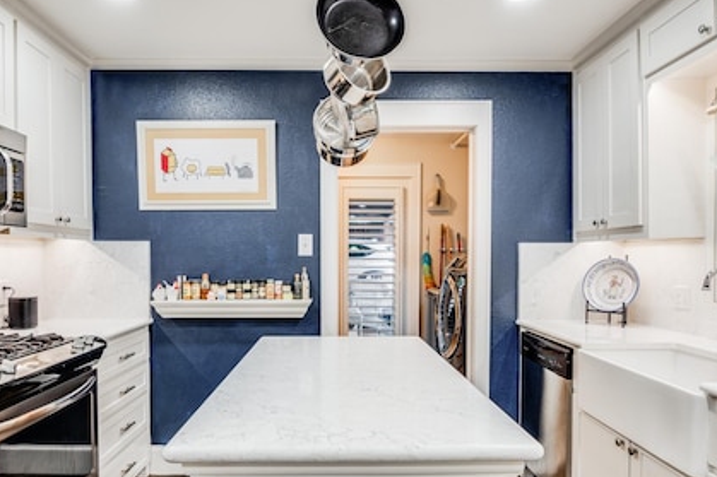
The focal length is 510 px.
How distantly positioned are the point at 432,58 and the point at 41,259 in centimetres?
259

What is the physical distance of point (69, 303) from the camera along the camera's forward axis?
3.01m

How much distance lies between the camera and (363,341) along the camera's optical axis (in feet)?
7.42

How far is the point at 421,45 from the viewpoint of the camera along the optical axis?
2.84m

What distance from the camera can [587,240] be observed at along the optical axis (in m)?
3.03

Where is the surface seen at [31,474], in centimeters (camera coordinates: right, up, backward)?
(-115, -83, -169)

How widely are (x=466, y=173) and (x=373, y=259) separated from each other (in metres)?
1.21

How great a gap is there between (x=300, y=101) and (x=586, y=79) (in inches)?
64.5

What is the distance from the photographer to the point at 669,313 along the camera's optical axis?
2.66 metres

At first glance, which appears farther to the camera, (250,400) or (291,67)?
(291,67)

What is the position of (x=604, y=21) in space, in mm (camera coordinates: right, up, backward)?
(1188, 1046, -2599)

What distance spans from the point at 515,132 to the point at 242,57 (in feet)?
5.49

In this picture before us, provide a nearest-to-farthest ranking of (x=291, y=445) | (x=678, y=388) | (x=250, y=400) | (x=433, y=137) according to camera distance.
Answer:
(x=291, y=445) < (x=250, y=400) < (x=678, y=388) < (x=433, y=137)

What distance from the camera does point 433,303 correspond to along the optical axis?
4.84 meters

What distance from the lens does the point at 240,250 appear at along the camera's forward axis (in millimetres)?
3088

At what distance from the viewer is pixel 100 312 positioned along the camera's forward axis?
302 centimetres

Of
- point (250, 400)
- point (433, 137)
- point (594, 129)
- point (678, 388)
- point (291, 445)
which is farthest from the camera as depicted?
point (433, 137)

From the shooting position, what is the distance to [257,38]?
2.73 meters

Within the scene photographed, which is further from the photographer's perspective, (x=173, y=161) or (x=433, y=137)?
(x=433, y=137)

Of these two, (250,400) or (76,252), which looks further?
(76,252)

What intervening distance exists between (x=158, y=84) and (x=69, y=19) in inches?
25.0

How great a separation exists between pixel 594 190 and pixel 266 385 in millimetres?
2240

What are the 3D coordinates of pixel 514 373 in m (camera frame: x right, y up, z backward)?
(0.94, -0.83, -3.11)
